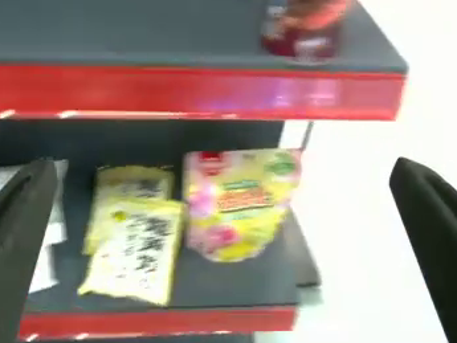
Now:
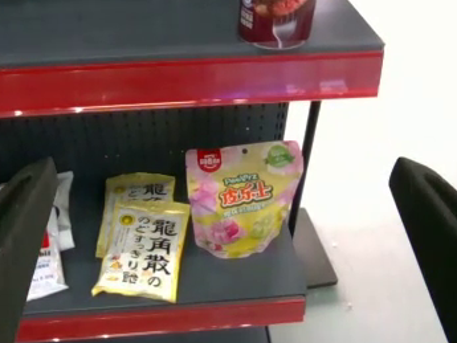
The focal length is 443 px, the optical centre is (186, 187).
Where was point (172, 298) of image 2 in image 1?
[162, 301]
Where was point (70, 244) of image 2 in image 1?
[59, 238]
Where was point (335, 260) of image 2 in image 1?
[319, 259]
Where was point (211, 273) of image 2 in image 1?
[202, 276]
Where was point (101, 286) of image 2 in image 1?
[89, 285]
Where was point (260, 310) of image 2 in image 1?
[250, 317]
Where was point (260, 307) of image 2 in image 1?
[250, 315]
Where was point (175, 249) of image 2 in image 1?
[167, 250]
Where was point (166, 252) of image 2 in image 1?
[157, 252]
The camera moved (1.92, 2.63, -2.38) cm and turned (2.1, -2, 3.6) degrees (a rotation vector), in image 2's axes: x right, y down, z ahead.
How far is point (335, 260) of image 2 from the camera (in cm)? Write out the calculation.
Same point in image 1: (319, 259)
Lens distortion: small
Without the rotation = (319, 259) rotated by (-2.1, 2, -3.6) degrees = (342, 268)
Shift in y = 268 - 260 = 8 px, too small to triangulate
Depth by eye ≈ 151.9 cm
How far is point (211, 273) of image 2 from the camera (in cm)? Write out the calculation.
Same point in image 1: (202, 276)
Lens distortion: small
Without the rotation = (202, 276) rotated by (-2.1, 2, -3.6) degrees = (224, 292)
Shift in y = 292 - 273 = 19 px
Pixels from centre = 292 - 187 = 105 px
Depth = (focal length · move down - pixels from centre · move ahead) / shift = (443 · 2.63 - 105 · (-2.38)) / 19 = (1165.09 - (-249.9)) / 19 = 1414.99 / 19 = 74.5 cm
